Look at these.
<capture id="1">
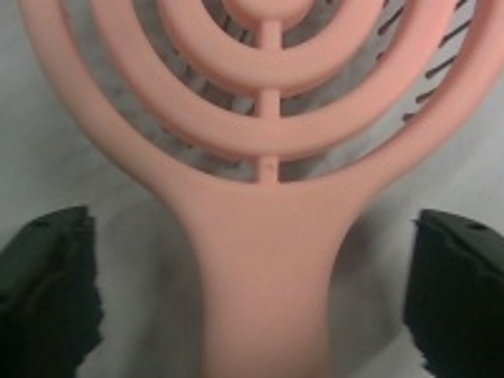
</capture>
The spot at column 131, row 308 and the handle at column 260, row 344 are 0.03 metres apart.
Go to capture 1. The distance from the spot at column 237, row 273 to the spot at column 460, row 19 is 0.07 metres.
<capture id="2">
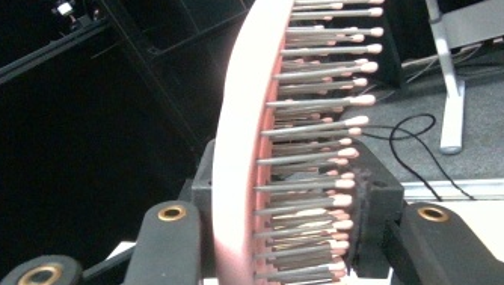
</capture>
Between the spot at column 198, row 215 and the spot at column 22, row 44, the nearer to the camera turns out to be the spot at column 198, row 215.
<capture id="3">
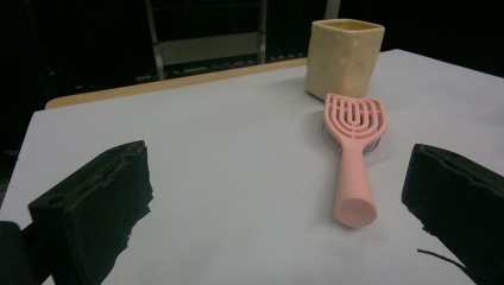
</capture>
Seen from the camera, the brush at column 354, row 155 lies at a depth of 0.26 metres.
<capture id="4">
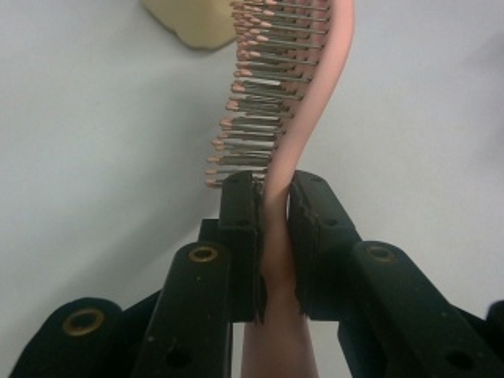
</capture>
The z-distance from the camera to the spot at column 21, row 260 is 0.18 metres.
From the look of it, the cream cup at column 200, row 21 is 0.21 metres from the camera.
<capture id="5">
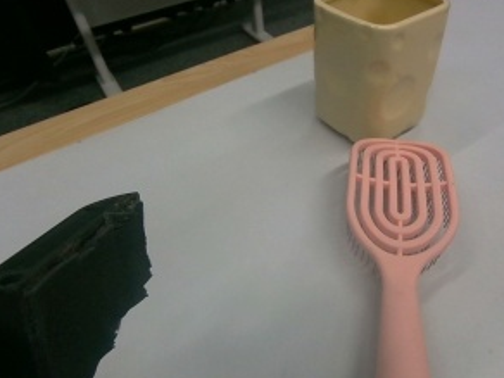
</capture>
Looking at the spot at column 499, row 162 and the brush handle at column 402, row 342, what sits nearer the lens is the brush handle at column 402, row 342.
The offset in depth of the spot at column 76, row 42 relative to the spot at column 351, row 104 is 1.53 metres.
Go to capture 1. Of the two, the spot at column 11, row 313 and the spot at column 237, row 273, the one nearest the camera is the spot at column 11, row 313.
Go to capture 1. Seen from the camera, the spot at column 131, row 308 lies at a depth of 0.11 metres.
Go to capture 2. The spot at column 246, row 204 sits 0.07 metres from the camera.
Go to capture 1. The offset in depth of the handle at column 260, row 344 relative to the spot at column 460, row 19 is -0.03 metres.
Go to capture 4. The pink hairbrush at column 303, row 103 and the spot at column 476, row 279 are 0.18 metres apart.
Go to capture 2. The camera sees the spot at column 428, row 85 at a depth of 1.59 metres.
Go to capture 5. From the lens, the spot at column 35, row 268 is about 0.06 metres away.
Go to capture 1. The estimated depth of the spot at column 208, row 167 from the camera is 0.11 metres.
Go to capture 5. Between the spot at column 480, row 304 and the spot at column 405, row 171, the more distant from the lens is the spot at column 405, row 171.
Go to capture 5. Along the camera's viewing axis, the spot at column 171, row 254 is 0.27 metres out.
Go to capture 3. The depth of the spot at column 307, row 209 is 0.23 metres.
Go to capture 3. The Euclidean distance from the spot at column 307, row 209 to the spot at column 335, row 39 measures 0.24 metres.
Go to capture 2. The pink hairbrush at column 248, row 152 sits 0.07 metres from the camera.
